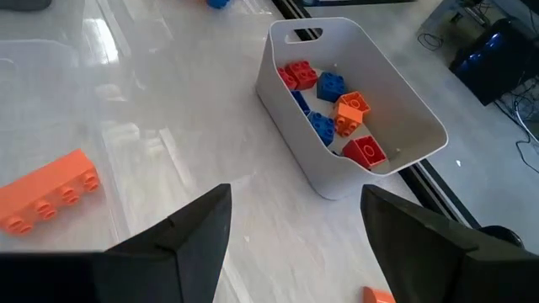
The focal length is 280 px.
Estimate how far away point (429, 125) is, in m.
0.299
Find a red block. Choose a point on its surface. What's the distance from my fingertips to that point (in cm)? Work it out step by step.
Where the fingertips would meet: pixel (296, 198), depth ≈ 10.9 cm
Red block: pixel (362, 150), depth ≈ 28.4 cm
Forward = object depth − fingertip depth = 28.4 − 10.9 = 17.5 cm
Right of the fingertips ≈ 8.6 cm
Down from the fingertips ≈ -2.0 cm
Straight-line distance = √(forward² + right² + down²) = √(17.5² + 8.6² + (-2.0)²) = 19.6 cm
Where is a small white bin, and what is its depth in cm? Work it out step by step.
Location: (407, 130)
Edges: (280, 131), (391, 65)
Apparent size = √((391 − 280)² + (131 − 65)²) = 129 px
Actual size ≈ 15.3 cm
Distance = focal length × actual size / apparent size = 280 × 15.3 / 129 = 33.2 cm
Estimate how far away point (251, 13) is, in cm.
42.6
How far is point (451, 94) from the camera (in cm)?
213.2
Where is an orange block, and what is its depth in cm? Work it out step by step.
Location: (49, 189)
Edges: (33, 171), (55, 214)
Apparent size = √((55 − 33)² + (214 − 171)²) = 48 px
Actual size ≈ 3.2 cm
Distance = focal length × actual size / apparent size = 280 × 3.2 / 48 = 18.7 cm
